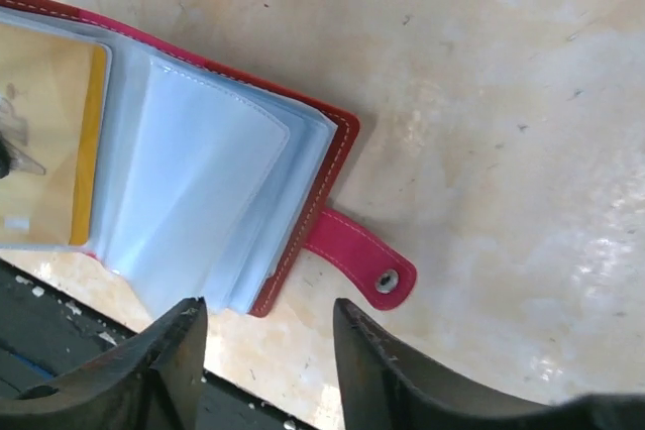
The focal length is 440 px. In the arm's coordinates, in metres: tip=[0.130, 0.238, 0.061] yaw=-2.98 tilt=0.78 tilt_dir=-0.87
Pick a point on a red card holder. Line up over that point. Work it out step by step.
Red card holder: at (344, 242)
Going straight down, the gripper lands at: (319, 269)
Offset right in the image ≈ 0.014 m
Offset up in the image ≈ 0.015 m
Image right, in the arm's axes = (cos(yaw), sin(yaw)) = (cos(-2.98), sin(-2.98)) = (-0.987, -0.161)
Image up, in the arm's axes = (-sin(yaw), cos(yaw)) = (0.161, -0.987)
Move = offset right × image right + offset up × image up = 0.014 × (-0.987, -0.161) + 0.015 × (0.161, -0.987) = (-0.011, -0.017) m
Goal = tip + move = (0.130, 0.238) + (-0.011, -0.017) = (0.119, 0.221) m
Length of the move = √((-0.011)² + (-0.017)²) = 0.02025 m
Lined up already (within 0.02 m)? 0.02025 ≥ 0.02, so no
